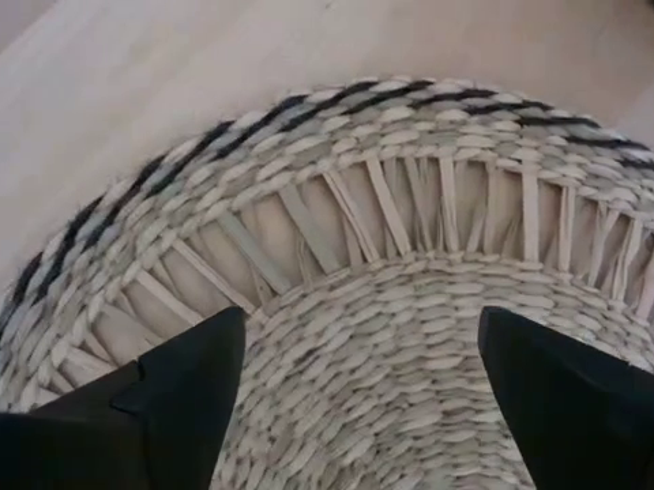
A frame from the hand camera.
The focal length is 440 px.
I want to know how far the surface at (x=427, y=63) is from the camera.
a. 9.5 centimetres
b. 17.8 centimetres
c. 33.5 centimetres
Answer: b. 17.8 centimetres
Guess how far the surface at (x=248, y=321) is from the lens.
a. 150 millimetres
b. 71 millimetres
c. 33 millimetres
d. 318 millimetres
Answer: a. 150 millimetres
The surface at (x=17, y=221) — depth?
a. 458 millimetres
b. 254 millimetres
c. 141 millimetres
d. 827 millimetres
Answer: c. 141 millimetres
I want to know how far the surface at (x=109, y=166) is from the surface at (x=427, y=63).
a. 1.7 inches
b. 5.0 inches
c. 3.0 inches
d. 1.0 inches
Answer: b. 5.0 inches
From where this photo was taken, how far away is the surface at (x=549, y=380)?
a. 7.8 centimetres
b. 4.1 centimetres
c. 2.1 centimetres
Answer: a. 7.8 centimetres
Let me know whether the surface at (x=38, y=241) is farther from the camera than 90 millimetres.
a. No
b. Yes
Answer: b. Yes
